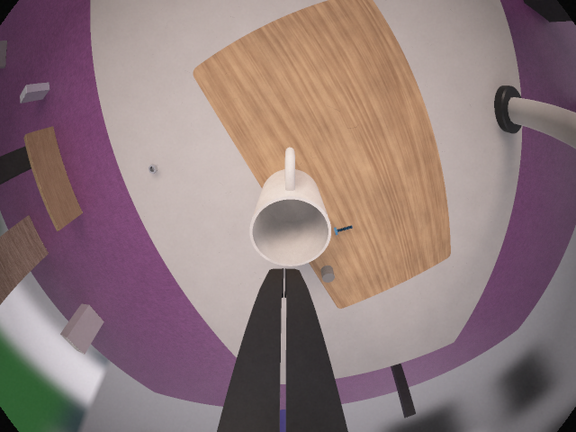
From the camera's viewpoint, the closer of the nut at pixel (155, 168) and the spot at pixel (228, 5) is the spot at pixel (228, 5).
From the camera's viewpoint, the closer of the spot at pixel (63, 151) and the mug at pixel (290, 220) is the mug at pixel (290, 220).
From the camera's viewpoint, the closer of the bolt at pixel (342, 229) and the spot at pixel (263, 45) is the spot at pixel (263, 45).
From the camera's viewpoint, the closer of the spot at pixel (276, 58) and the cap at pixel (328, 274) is the spot at pixel (276, 58).
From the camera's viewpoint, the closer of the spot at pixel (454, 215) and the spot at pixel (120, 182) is the spot at pixel (454, 215).
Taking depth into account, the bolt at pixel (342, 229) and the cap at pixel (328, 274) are 80 mm apart.
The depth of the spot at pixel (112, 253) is 1227 mm.
